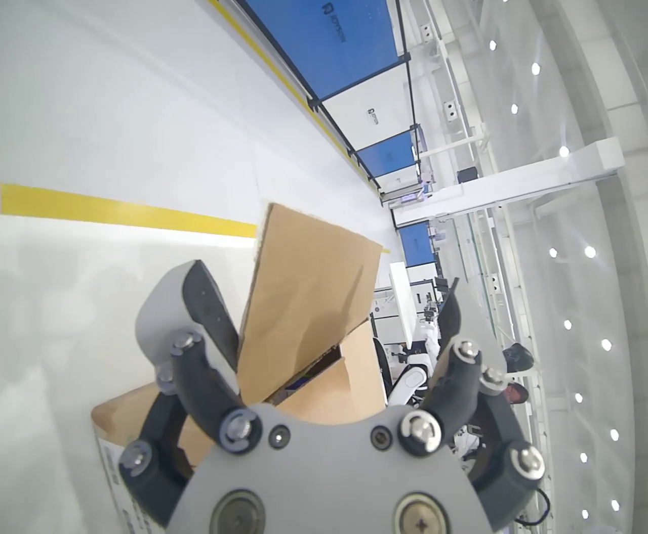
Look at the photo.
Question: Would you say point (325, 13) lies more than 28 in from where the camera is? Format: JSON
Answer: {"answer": true}

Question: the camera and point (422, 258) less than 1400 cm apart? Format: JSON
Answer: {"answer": true}

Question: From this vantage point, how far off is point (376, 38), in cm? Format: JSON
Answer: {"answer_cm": 201.0}

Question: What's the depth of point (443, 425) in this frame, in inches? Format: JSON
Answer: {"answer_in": 2.5}

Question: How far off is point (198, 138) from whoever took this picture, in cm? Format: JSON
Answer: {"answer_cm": 116.8}

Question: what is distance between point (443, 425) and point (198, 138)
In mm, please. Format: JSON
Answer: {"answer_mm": 1467}

